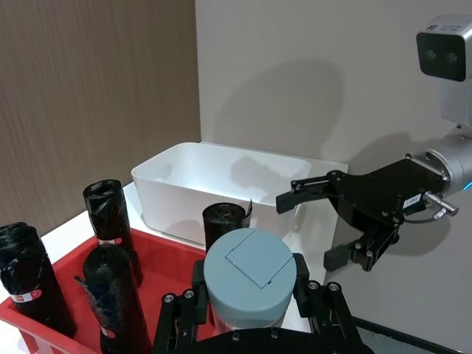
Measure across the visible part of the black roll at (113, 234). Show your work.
Actual span ~ 4.2 cm
Edge pixels: (98, 238), (130, 230)
Span in the image = sqrt((130 - 98)**2 + (238 - 230)**2) = 33 px
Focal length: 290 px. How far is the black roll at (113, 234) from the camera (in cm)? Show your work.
Depth = focal length * actual span / span in the image = 290 * 4.2 / 33 = 36.9 cm
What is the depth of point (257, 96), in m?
0.88
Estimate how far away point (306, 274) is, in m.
0.16
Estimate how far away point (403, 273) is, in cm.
94.0
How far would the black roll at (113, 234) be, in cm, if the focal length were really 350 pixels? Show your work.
Depth = focal length * actual span / span in the image = 350 * 4.2 / 33 = 44.5 cm
